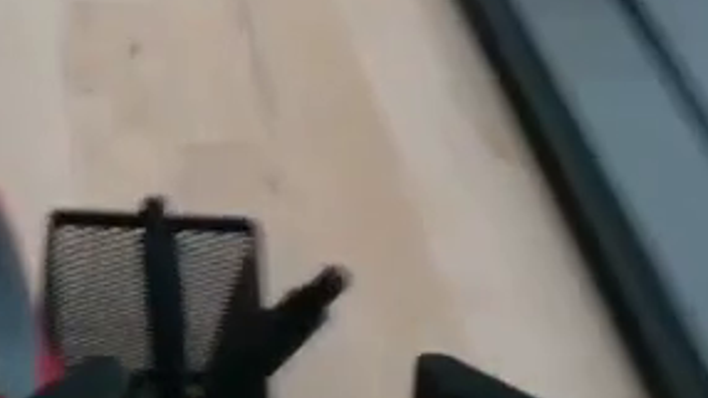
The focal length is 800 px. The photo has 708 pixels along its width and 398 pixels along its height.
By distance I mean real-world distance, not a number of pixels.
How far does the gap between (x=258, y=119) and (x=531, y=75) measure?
0.133 meters

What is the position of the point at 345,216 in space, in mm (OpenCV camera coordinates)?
(-5, 7, 345)

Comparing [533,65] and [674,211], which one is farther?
[674,211]

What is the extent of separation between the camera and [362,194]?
13.97 inches

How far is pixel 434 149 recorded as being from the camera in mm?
382

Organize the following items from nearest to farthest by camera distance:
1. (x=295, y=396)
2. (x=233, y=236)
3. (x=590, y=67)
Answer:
(x=233, y=236) < (x=295, y=396) < (x=590, y=67)

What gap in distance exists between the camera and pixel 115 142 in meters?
0.334

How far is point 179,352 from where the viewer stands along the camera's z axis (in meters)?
0.184

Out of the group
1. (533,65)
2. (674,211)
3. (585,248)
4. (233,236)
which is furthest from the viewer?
(674,211)

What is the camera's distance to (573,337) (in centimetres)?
33.9

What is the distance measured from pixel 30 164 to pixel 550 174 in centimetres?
22.9

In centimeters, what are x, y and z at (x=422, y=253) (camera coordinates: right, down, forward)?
(2.6, 2.3, 34.4)

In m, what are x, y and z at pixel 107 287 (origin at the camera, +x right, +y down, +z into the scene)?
(-0.062, 0.022, 0.196)

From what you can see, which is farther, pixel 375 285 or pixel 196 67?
pixel 196 67

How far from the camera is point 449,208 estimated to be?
14.28 inches

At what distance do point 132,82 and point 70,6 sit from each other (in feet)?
0.190

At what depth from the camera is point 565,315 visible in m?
0.345

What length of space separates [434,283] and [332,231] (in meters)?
0.046

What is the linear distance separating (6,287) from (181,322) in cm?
6.4

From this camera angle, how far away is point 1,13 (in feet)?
1.181

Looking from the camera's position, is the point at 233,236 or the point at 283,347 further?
the point at 233,236

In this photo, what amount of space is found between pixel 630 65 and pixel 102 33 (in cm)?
166.1

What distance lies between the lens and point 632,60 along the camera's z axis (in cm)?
188.5
